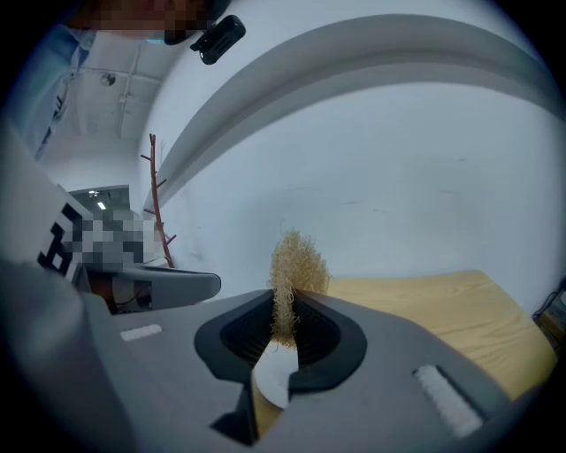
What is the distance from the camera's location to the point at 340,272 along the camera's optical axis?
0.398 meters

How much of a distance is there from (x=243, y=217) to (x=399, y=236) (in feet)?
1.839

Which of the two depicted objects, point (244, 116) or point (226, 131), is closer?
point (244, 116)

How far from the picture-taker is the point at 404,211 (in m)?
0.280

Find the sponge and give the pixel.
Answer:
[296,263]

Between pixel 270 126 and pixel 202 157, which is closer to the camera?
pixel 270 126

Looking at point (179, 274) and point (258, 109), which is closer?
point (179, 274)

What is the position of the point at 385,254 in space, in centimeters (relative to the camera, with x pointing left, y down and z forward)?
(-28.5, 8.6, 32.1)

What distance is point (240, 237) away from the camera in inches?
23.63

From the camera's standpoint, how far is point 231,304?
7.0 cm

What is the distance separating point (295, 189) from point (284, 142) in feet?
0.555

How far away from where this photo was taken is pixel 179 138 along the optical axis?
510 millimetres

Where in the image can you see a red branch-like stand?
(155, 197)

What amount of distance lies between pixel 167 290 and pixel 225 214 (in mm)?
593

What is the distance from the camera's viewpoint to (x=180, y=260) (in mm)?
1179

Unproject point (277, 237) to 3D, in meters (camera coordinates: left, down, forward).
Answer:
(0.026, 0.050, 0.497)

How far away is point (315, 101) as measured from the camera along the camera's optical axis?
326 millimetres

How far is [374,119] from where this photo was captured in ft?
0.870

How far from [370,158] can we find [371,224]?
7.00 inches
